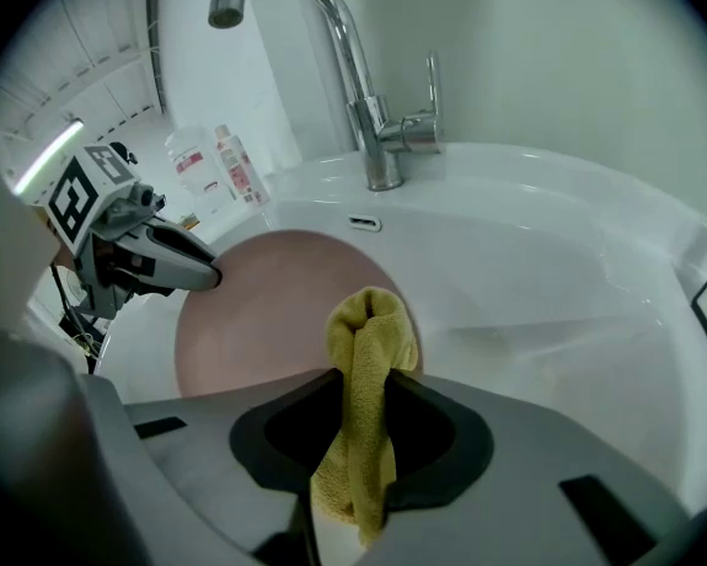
How far does the yellow cloth seen at <369, 338> sit from point <482, 174>? Use inches. Reply in plain English.

Around 8.2in, point to point.

How far does point <407, 149> sit from point <432, 193>? Use inches. Reply in plain English.

Around 2.1in, point to point.

How far does point <446, 151> sit from point <199, 196>? Use inches. Reply in plain English.

Around 60.5in, point to point.

How far does point <268, 282> sit from point <442, 299>? Use inches. Reply in plain English.

Around 7.1in, point to point.

depth from camera for point <407, 149>
Use inches. Reply in plain English.

Depth: 6.5in.

